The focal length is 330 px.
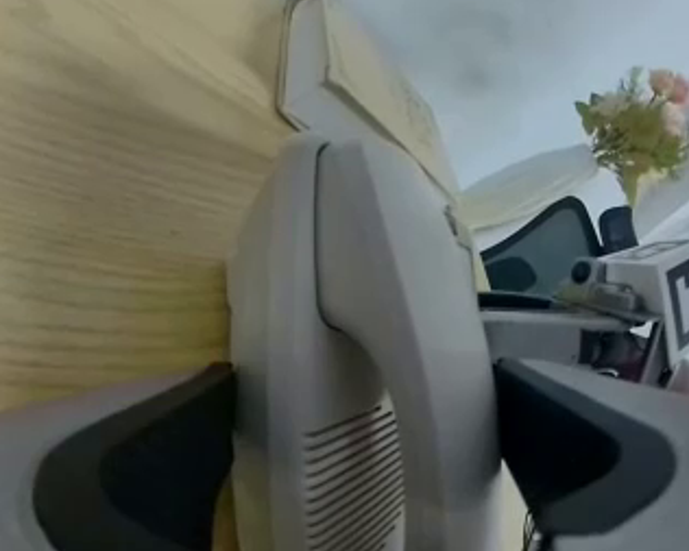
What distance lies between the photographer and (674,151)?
25.0 centimetres

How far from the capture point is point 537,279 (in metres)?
1.039

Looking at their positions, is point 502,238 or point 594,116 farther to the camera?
point 502,238

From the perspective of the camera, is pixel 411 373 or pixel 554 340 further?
pixel 554 340

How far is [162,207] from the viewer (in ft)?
0.405

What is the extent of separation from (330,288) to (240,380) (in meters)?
0.049

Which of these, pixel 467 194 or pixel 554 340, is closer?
pixel 554 340

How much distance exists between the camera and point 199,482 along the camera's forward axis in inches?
3.80

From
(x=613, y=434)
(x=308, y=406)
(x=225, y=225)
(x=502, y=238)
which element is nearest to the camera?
(x=613, y=434)

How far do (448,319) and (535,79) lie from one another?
53.5cm

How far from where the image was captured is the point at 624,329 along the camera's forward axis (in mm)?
157

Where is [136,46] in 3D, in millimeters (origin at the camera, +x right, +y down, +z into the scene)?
(-104, -104, 122)

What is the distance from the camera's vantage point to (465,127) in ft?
1.672

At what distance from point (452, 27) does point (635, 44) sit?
0.369 m

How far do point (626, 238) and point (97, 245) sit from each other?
1352 mm

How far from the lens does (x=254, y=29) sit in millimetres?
197

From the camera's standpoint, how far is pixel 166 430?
8.0 cm

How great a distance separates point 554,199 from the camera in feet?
1.291

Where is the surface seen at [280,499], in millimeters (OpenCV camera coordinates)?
(-20, 67, 92)

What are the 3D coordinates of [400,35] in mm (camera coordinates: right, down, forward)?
(61, -277, 314)

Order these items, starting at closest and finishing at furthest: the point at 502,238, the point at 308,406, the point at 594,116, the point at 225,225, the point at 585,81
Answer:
the point at 308,406 < the point at 225,225 < the point at 594,116 < the point at 585,81 < the point at 502,238

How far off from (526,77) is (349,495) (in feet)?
1.831

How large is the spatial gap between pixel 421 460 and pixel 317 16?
263 millimetres
